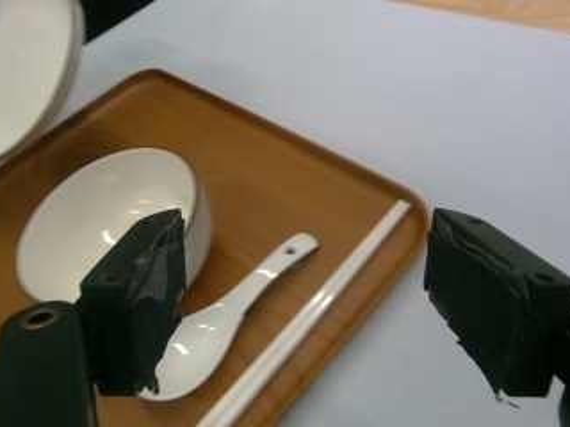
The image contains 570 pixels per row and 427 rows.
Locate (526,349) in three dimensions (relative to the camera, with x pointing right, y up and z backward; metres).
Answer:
(0.043, -0.024, -0.070)

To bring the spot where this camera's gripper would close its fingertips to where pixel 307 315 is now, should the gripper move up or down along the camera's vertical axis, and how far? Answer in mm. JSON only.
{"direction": "down", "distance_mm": 53}

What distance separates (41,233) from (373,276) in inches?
8.12

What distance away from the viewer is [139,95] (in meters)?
0.43

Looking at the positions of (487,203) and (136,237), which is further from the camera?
(487,203)

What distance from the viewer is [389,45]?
0.38 m

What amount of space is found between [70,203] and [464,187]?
0.26 metres

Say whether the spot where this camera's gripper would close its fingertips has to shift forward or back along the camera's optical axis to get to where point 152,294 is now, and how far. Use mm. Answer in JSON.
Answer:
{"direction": "back", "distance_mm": 37}

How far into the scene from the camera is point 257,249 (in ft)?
0.87

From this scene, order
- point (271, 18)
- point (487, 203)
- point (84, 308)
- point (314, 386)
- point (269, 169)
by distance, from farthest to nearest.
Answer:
point (271, 18)
point (269, 169)
point (487, 203)
point (314, 386)
point (84, 308)

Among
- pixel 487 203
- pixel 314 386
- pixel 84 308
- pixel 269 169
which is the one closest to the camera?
pixel 84 308

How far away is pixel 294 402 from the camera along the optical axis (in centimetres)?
20.4

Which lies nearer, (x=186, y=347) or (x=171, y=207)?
(x=186, y=347)

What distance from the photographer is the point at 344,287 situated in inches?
9.19

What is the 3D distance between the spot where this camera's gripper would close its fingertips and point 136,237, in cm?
4.8

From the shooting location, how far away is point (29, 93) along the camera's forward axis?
0.30 meters

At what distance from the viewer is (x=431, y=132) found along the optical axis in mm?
301

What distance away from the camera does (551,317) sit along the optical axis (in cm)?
6.8

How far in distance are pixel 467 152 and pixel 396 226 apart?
0.09 metres

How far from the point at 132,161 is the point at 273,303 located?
0.13 meters

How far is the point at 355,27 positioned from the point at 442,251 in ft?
1.27

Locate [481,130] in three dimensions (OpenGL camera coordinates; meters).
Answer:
(0.147, 0.062, -0.292)

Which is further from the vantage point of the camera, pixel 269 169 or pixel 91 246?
pixel 269 169

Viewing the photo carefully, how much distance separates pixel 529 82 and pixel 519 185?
0.11 metres

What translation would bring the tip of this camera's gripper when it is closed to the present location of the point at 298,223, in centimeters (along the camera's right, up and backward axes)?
(0.4, 0.0, -15.9)

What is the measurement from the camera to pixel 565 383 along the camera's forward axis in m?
0.07

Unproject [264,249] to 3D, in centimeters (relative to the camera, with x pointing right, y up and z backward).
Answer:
(-1.4, -2.5, -26.4)
